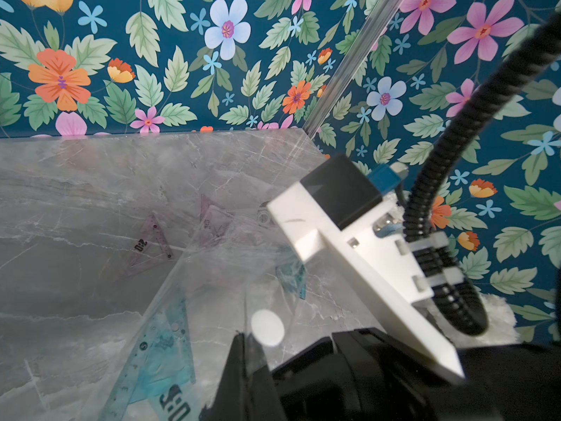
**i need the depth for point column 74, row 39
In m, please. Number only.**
0.284

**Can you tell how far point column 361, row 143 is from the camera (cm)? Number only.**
66.1

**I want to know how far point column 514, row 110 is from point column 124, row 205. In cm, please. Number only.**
66.3

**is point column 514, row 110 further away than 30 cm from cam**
yes

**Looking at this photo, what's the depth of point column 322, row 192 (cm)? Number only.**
10.8

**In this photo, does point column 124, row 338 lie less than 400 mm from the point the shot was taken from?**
yes

